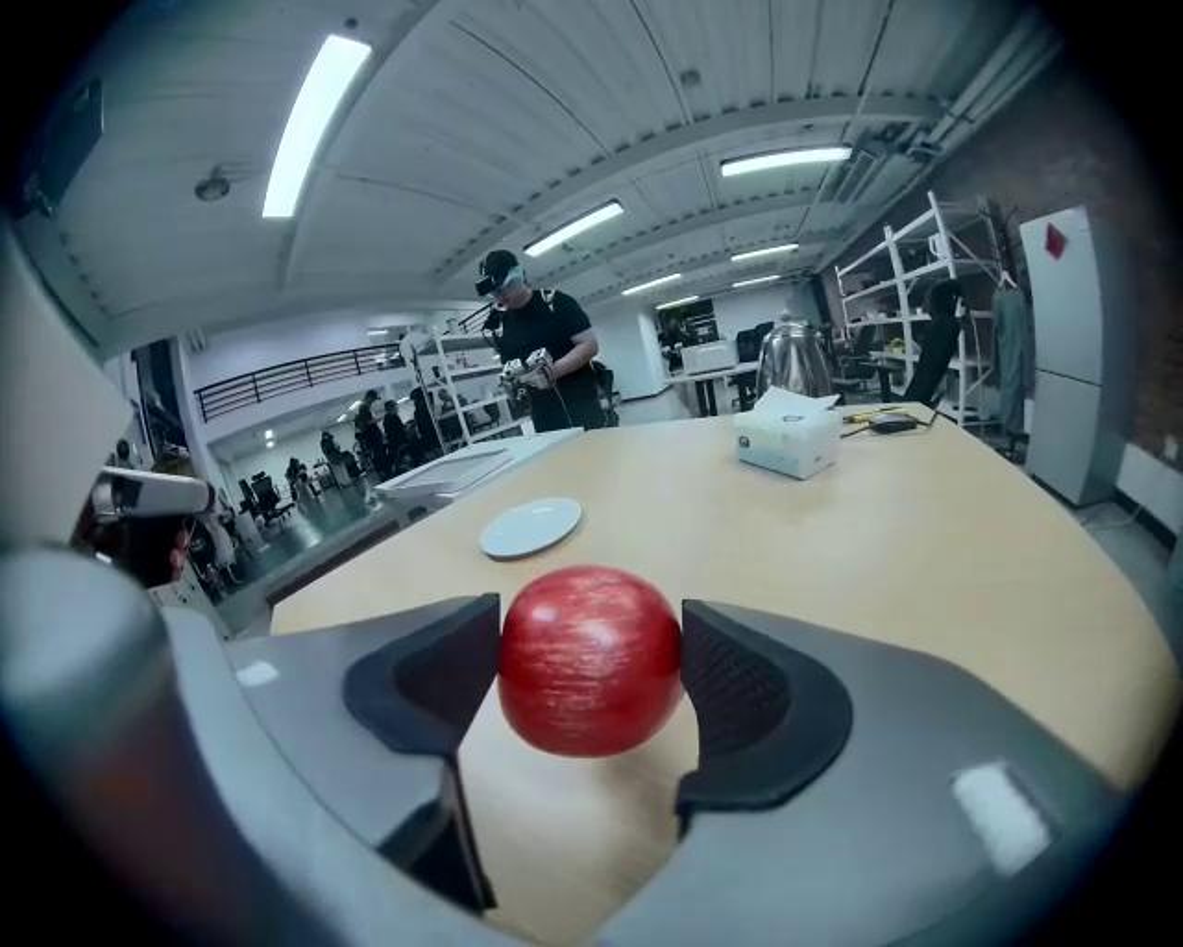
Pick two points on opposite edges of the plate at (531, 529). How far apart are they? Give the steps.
True size: about 15.3 cm
Edges: (479, 545), (581, 511)
Size in pixels = sqrt((581 - 479)^2 + (545 - 511)^2) = 108 px
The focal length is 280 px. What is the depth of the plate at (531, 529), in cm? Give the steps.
Depth = focal length * true size / size in pixels = 280 * 15.3 / 108 = 39.7 cm
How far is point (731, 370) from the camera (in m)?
2.114
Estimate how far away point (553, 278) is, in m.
4.185
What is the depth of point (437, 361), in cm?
309.0
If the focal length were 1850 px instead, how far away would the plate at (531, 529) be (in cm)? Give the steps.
Depth = focal length * true size / size in pixels = 1850 * 15.3 / 108 = 262.1 cm
